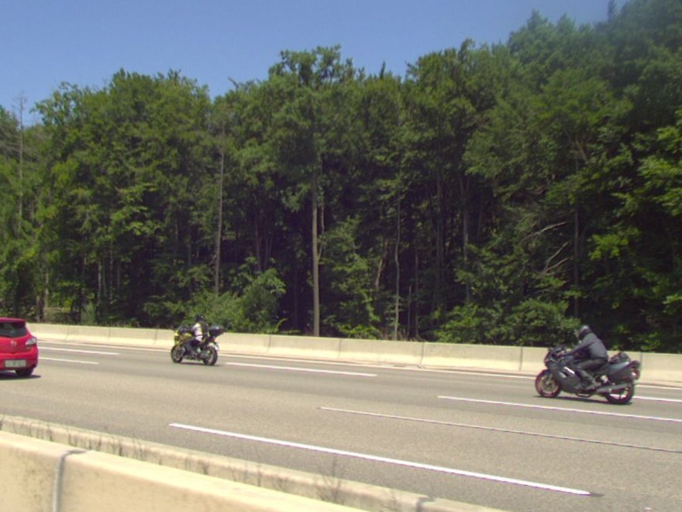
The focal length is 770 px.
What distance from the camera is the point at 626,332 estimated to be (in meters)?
45.7

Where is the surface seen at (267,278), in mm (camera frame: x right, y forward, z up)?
(-6966, 71364, -2090)

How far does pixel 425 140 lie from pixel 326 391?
43.2m

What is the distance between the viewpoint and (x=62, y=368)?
51.5ft

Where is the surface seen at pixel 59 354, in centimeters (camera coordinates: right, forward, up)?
(-601, 1583, -203)

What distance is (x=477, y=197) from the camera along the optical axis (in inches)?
2761

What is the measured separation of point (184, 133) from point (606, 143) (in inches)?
1488

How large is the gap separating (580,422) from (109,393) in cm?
924

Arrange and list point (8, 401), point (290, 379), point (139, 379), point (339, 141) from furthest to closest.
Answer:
point (339, 141)
point (290, 379)
point (139, 379)
point (8, 401)

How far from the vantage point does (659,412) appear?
15.5 metres

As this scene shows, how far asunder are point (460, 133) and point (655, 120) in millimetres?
16341

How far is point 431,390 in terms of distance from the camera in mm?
18986

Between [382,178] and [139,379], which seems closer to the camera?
[139,379]

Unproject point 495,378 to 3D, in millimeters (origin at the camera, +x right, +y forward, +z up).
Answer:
(4694, 24251, -3661)

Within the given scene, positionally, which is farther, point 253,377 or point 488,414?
point 253,377

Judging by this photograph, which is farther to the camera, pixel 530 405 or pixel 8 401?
pixel 530 405

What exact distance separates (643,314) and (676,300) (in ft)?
26.0

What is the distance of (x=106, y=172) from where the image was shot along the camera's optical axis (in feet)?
246

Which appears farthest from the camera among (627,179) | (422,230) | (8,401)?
(422,230)

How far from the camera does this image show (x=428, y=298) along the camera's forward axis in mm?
63263

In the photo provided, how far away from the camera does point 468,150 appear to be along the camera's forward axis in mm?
56378

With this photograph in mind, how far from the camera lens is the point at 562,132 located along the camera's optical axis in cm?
4917

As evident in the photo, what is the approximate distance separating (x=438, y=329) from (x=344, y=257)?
383 inches
